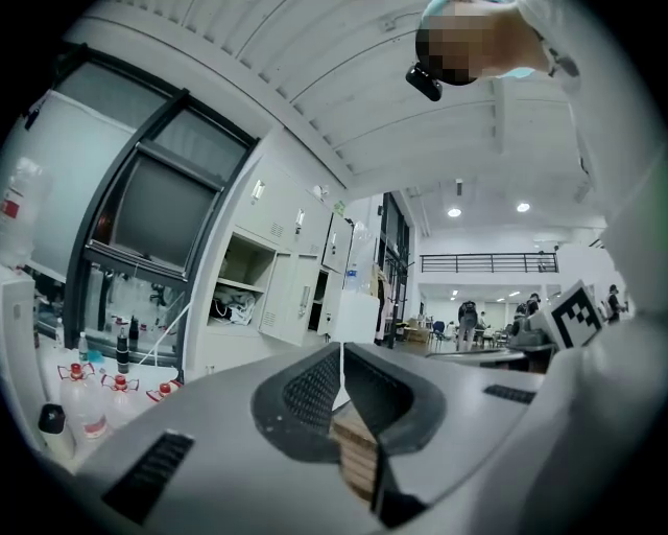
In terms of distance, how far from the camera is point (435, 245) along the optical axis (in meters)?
5.376

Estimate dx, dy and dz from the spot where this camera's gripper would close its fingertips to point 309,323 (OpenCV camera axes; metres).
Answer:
(-0.184, 0.320, 0.883)

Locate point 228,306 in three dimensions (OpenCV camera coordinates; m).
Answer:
(-0.582, 0.216, 0.740)

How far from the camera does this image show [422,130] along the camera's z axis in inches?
46.50

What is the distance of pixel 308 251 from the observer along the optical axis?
0.969 metres

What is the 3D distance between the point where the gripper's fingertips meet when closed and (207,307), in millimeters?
678

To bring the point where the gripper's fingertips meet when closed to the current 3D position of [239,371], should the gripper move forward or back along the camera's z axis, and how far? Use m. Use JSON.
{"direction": "back", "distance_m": 0.047}

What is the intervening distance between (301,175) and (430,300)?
5.957 metres

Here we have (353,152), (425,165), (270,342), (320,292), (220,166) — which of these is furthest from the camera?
(353,152)

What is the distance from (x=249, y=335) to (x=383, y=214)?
3998 mm

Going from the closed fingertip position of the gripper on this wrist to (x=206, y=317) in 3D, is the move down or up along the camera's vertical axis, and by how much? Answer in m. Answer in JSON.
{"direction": "down", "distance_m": 0.151}

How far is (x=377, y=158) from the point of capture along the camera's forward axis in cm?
169.3

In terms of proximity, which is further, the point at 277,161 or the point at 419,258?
the point at 419,258

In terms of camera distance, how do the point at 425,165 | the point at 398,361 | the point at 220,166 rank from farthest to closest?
the point at 425,165
the point at 220,166
the point at 398,361

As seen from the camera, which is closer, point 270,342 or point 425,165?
point 270,342

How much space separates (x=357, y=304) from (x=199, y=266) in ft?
4.055

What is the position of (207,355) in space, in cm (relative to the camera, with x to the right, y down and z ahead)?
(-53.5, 37.1, 49.5)

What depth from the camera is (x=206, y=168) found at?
1072mm

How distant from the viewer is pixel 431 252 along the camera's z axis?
542.0cm

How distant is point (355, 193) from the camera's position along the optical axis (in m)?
2.076

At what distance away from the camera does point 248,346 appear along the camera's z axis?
649mm

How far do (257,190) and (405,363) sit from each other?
2.852ft

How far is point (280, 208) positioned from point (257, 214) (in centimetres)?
14.3

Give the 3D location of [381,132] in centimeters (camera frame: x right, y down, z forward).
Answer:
(47.9, -142.7, 134.1)

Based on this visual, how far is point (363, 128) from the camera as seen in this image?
133.4 centimetres

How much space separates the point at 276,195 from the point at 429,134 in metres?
1.669

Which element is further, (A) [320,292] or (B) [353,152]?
(B) [353,152]
